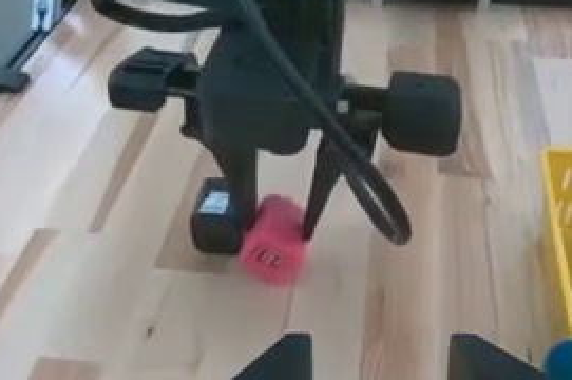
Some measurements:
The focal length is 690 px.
The small red-pink block at [275, 243] is roughly 3.4 centimetres across.
The longest side of the small red-pink block at [275, 243] is approximately 5.1 centimetres.
